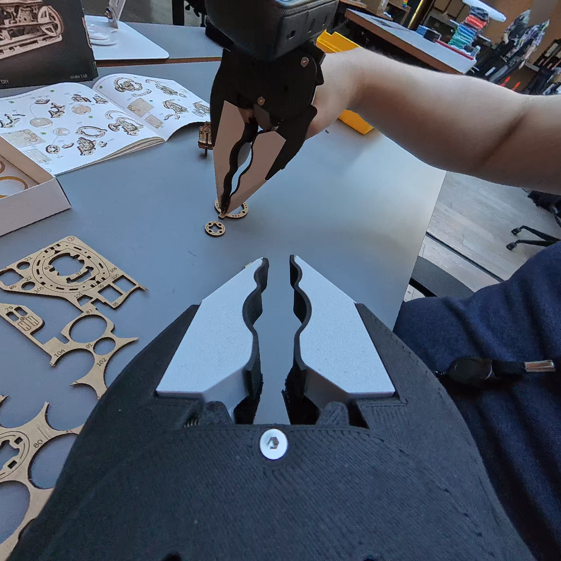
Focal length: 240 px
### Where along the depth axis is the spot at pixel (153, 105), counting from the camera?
33.8 centimetres

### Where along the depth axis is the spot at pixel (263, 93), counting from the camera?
19.5 centimetres

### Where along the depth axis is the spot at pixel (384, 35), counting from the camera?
131.6 centimetres

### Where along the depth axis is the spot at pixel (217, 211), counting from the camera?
28.0 centimetres

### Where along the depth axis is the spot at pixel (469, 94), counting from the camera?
24.6 centimetres

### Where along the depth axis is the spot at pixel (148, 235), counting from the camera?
23.4 centimetres

